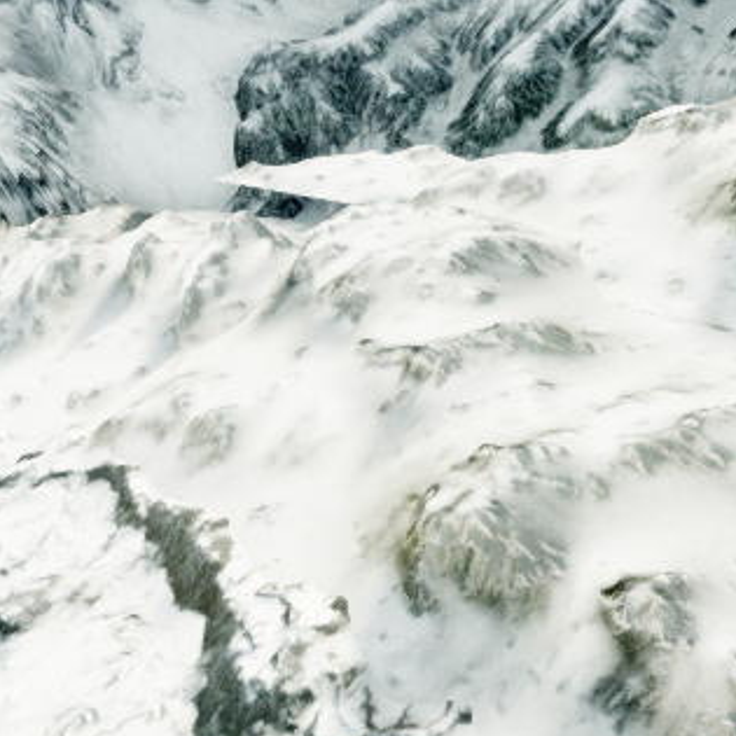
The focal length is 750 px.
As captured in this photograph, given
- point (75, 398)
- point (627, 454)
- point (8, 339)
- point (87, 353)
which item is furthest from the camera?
point (8, 339)

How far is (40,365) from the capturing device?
992 cm

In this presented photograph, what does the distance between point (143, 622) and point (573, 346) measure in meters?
4.19

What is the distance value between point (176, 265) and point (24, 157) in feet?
15.0

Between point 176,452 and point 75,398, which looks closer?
point 176,452

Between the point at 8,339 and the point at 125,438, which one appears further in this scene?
the point at 8,339

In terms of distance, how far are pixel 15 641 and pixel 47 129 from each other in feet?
32.7

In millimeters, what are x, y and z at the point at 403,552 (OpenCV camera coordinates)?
(265, 1335, 5219)

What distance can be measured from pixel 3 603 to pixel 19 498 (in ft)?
5.18

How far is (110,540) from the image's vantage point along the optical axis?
22.2 ft

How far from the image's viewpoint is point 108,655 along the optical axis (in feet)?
18.5

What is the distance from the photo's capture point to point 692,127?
8.91 metres

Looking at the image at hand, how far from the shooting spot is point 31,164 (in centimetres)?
1326

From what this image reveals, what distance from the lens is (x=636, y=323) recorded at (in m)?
6.95

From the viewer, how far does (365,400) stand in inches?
269

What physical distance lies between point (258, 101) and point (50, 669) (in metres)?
10.2

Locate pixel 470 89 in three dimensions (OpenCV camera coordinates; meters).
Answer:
(1.63, -4.15, 11.77)

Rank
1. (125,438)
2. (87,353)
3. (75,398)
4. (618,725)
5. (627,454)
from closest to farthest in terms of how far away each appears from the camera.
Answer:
(618,725) < (627,454) < (125,438) < (75,398) < (87,353)

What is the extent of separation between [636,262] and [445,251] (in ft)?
6.58

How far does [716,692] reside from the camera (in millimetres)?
3765

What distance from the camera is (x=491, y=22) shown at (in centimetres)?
1230

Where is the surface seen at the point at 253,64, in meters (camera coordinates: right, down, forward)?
(-1.89, -5.16, 13.89)

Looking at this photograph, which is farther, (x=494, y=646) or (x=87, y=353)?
(x=87, y=353)
